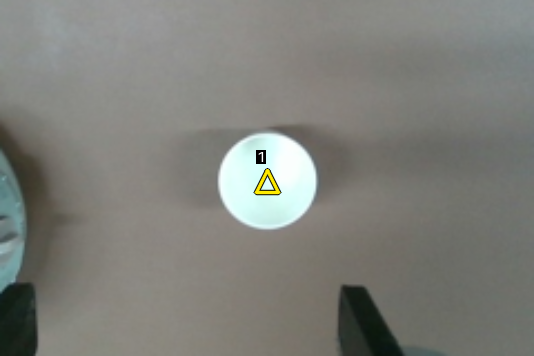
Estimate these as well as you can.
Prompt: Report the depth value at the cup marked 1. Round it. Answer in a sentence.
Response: Relative to the camera, the cup marked 1 sits at a depth of 42 cm.

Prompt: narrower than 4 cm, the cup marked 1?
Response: No

